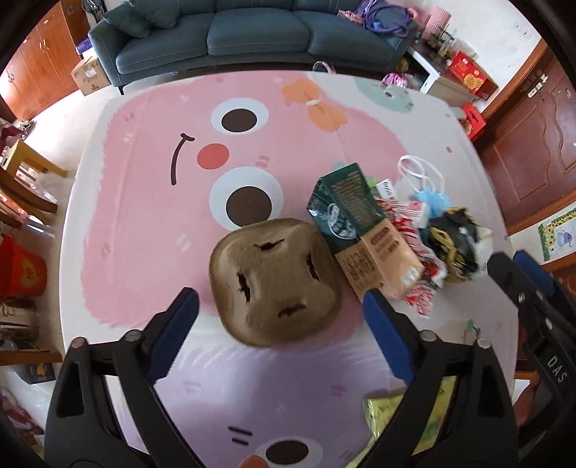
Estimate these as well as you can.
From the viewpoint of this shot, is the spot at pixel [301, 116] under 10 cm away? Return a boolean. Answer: false
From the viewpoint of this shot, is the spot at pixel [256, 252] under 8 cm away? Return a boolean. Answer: false
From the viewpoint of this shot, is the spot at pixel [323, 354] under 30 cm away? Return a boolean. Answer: true
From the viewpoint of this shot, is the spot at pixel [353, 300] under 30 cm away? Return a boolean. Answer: true
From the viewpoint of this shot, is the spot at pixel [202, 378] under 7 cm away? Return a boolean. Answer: false
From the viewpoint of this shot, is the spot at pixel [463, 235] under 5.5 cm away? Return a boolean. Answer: false
